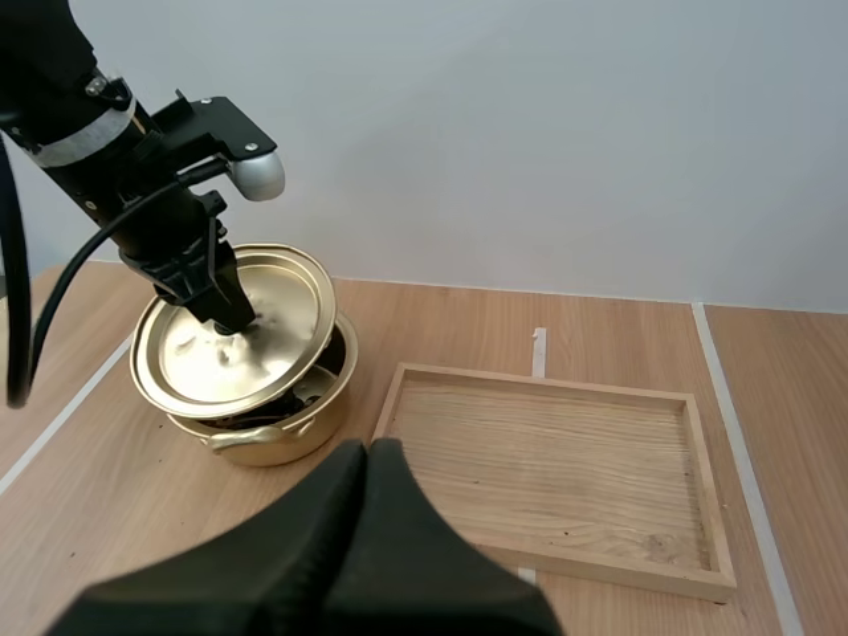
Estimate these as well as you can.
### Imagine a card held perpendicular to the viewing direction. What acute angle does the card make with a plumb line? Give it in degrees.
41°

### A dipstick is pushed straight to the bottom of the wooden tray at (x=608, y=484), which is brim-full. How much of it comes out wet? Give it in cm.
1.5 centimeters

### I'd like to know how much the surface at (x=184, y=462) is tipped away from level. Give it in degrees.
0°

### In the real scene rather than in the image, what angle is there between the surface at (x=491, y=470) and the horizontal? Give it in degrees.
0°

